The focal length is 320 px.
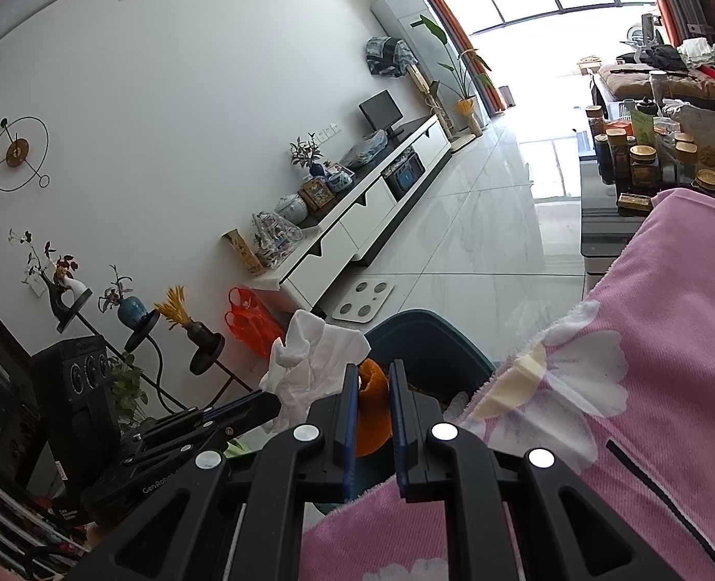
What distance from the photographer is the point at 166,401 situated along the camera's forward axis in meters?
1.25

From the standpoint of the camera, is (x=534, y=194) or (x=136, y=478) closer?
(x=136, y=478)

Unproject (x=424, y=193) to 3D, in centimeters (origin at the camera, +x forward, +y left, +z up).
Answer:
(217.9, -47.6, 69.9)

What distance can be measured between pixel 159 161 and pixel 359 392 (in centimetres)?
173.9

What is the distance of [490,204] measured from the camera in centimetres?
164.2

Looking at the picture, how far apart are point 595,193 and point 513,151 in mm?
1585

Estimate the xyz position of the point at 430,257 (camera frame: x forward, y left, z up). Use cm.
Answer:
(157.5, -37.2, 16.9)

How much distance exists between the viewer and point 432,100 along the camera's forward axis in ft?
8.02

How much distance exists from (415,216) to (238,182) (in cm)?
112.0

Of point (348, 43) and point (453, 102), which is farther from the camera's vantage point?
point (453, 102)

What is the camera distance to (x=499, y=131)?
2431 millimetres

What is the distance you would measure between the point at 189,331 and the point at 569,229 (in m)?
1.77

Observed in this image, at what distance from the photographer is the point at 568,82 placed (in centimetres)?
260.8

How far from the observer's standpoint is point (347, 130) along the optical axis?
7.012ft

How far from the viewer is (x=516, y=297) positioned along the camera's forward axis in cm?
108.3

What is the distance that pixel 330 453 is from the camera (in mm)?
76

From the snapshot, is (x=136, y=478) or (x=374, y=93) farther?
(x=374, y=93)

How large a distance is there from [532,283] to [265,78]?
1954mm

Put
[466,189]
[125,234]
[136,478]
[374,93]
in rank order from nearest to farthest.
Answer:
1. [136,478]
2. [125,234]
3. [466,189]
4. [374,93]

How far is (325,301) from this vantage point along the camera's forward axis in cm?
178.6

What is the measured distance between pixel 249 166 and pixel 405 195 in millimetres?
1011

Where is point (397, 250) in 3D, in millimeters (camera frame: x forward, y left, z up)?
(1792, -230, 231)

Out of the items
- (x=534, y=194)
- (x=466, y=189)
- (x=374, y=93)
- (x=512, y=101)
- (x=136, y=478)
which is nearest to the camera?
(x=136, y=478)
